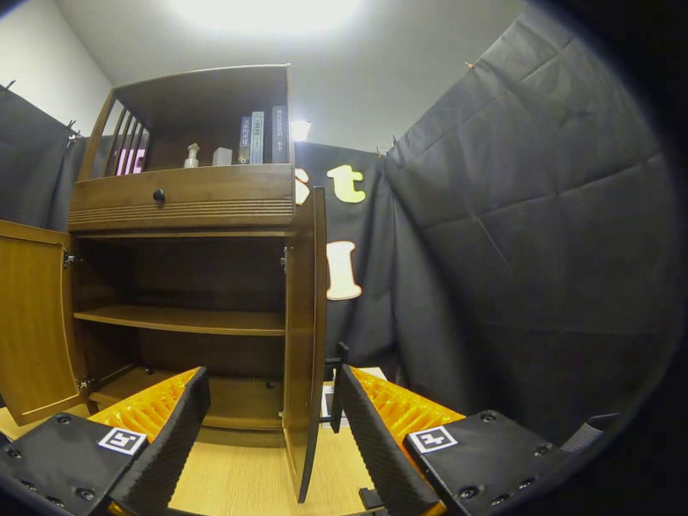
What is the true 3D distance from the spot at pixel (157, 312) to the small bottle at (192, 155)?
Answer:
Close to 57 cm.
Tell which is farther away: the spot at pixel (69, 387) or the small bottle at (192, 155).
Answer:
I'd go with the small bottle at (192, 155).
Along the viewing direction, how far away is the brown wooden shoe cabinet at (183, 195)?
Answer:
About 48 cm from the camera.
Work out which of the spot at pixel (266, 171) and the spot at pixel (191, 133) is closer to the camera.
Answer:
The spot at pixel (266, 171), by the look of it.
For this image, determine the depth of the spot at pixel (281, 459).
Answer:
It's 46 cm away.
